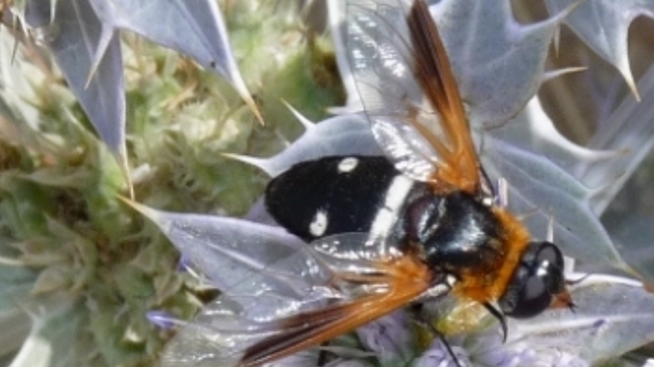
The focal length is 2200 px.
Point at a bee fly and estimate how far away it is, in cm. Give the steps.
Pixel: (385, 206)
Opposite edges: (317, 345), (441, 38)
Apparent size = √((441 − 317)² + (345 − 38)²) = 331 px
Real size ≈ 1.7 cm
Depth = focal length × real size ÷ apparent size = 2200 × 1.7 ÷ 331 = 11.3 cm
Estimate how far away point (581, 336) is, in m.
0.114
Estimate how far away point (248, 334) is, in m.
0.107
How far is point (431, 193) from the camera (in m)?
0.116
